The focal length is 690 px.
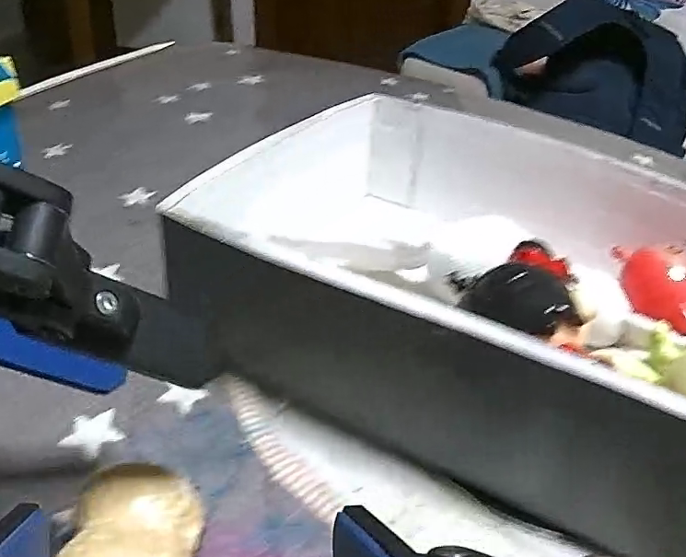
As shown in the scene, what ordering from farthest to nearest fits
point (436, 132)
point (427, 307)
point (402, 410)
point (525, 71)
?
point (525, 71) → point (436, 132) → point (402, 410) → point (427, 307)

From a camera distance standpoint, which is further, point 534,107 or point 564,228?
point 534,107

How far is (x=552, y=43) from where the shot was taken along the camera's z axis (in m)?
1.186

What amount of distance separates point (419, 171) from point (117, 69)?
0.461 metres

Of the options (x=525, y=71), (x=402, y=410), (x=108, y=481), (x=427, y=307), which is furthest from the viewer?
(x=525, y=71)

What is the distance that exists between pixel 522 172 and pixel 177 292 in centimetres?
21.1

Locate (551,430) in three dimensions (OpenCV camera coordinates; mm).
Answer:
(71, 48, 217)

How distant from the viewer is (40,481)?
236 mm

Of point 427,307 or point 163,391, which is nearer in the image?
point 427,307

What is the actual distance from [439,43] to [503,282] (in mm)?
1261

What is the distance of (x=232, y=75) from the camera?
691mm

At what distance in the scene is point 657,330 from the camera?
10.97 inches

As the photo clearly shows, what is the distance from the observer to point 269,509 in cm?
23.7

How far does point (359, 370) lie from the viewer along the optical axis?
251 millimetres

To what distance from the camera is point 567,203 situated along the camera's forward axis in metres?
0.377

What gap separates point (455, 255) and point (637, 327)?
0.307 ft

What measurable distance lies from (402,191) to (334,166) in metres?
0.054

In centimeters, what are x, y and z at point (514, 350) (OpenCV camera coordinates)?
(5.5, 2.1, 21.1)

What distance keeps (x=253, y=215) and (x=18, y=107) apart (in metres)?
0.418

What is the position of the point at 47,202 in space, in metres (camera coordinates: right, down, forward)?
(-0.051, -0.014, 0.112)

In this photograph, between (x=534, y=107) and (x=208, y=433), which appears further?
(x=534, y=107)

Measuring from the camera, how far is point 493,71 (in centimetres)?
130.9

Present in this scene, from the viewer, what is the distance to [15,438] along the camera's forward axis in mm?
253
